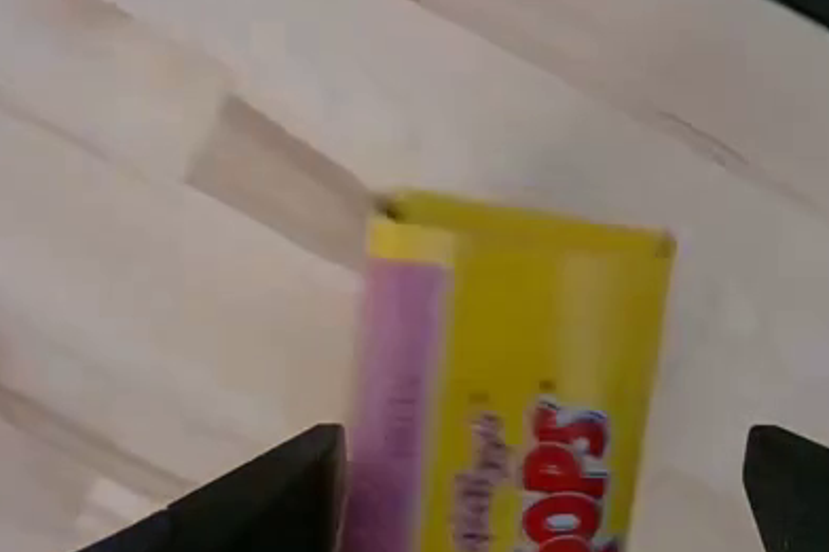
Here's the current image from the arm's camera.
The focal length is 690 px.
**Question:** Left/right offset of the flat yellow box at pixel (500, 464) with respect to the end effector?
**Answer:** 0.9cm left

